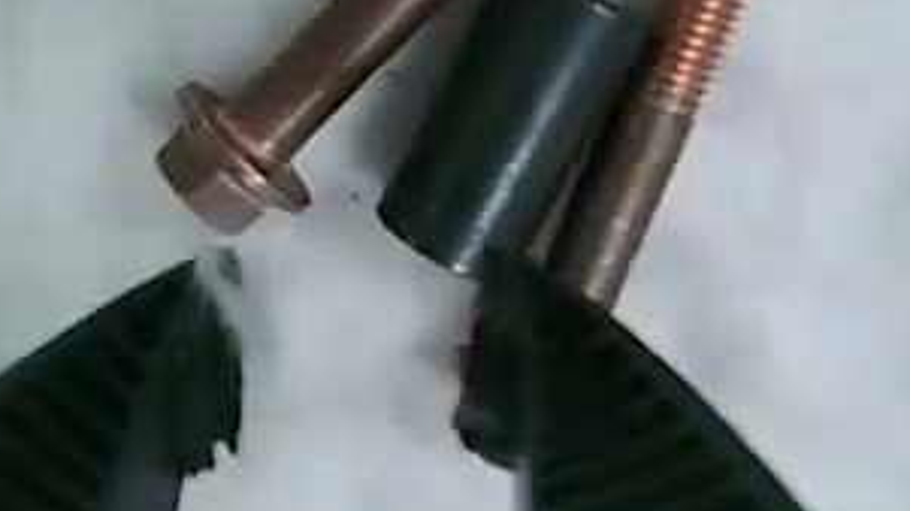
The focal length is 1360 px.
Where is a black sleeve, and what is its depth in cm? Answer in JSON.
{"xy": [509, 113], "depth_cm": 15.0}
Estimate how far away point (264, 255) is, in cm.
17.1
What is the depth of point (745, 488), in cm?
10.1
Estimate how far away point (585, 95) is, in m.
0.151
